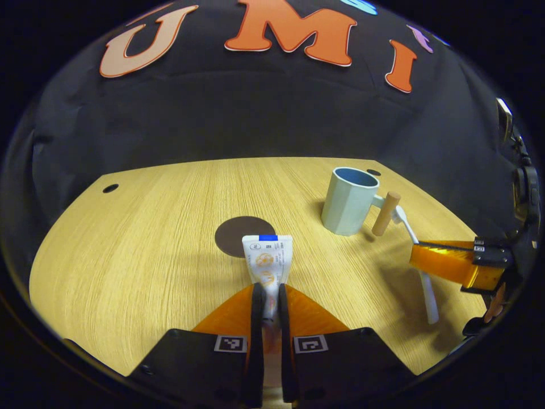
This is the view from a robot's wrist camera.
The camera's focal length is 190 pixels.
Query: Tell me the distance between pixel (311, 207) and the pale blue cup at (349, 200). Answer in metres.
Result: Around 0.104 metres, point to point.
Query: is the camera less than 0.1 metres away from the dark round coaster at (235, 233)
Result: no
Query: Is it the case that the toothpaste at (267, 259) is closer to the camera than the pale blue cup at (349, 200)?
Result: yes
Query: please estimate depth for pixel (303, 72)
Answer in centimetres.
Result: About 36.5 centimetres.
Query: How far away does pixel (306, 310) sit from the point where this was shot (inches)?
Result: It's roughly 3.8 inches from the lens.
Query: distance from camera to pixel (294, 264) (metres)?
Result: It's about 0.212 metres away.
